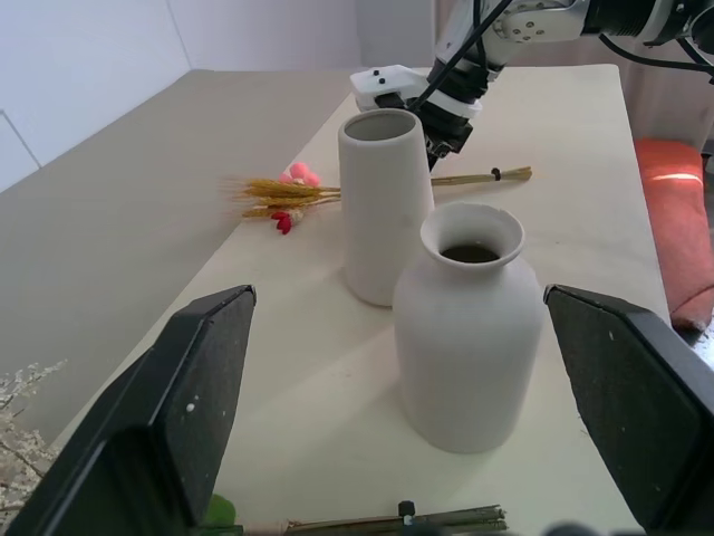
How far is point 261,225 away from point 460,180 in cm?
21.3

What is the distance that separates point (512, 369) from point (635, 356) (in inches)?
5.78

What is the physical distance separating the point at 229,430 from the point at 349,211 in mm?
236

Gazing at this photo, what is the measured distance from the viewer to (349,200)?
0.302m

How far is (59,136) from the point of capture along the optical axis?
67.9 cm

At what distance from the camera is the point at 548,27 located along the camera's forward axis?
0.338 meters

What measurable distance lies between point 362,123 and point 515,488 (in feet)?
0.802

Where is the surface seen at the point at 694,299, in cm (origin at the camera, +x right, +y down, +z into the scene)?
(81.7, 7.6, 105.4)

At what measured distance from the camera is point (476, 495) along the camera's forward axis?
24.0 cm

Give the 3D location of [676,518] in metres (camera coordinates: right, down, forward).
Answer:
(0.047, 0.037, 0.064)

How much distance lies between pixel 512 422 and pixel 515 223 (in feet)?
0.394

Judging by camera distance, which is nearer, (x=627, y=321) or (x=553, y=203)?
(x=627, y=321)

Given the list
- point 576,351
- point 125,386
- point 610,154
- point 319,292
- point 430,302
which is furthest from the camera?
point 610,154

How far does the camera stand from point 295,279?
387 millimetres

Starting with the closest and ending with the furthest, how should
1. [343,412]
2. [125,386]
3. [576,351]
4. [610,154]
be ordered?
[125,386] → [576,351] → [343,412] → [610,154]

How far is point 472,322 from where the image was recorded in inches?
7.60

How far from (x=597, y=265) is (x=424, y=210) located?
163mm

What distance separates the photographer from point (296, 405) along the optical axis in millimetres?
293

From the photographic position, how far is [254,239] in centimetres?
43.9

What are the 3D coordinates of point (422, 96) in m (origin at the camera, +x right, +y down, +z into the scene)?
(0.056, -0.147, 0.377)

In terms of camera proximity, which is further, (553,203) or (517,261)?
(553,203)

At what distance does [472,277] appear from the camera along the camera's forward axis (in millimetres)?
189

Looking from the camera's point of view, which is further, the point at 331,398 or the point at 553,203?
the point at 553,203
